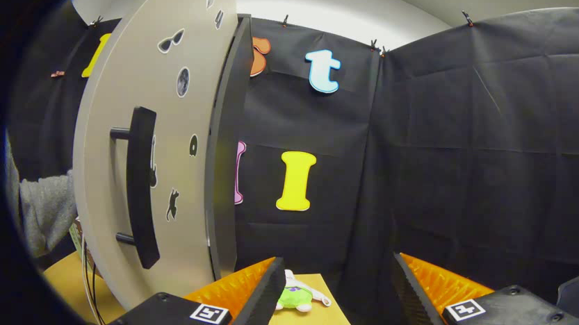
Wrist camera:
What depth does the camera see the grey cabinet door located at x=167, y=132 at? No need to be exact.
23 centimetres
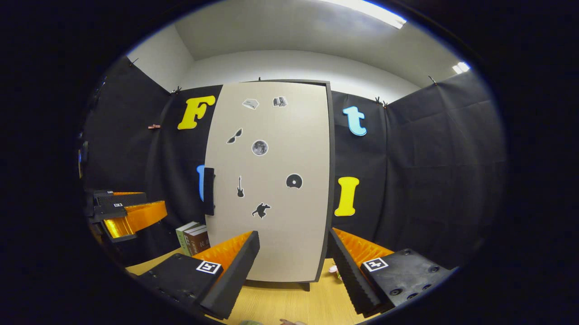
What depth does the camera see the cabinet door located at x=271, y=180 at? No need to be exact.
32 centimetres
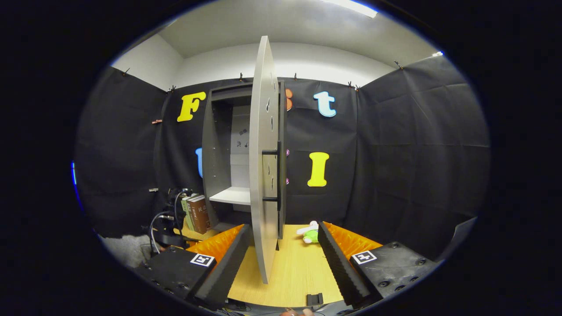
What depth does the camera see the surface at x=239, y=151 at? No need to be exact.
79 centimetres
